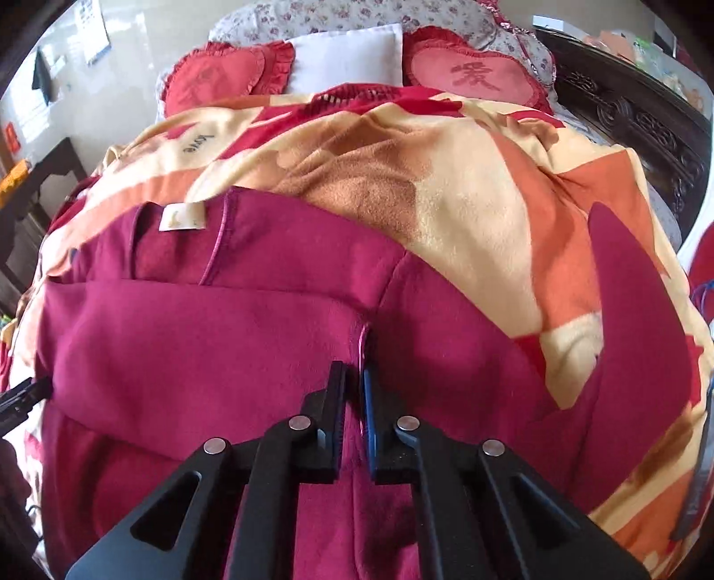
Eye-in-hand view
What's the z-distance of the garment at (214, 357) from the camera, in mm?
approximately 129 mm
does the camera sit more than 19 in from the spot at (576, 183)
no
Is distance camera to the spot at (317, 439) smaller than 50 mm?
no
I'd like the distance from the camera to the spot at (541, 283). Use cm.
approximately 16.1 cm
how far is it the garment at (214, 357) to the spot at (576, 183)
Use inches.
approximately 16.8 in
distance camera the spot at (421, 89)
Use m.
approximately 0.309 m
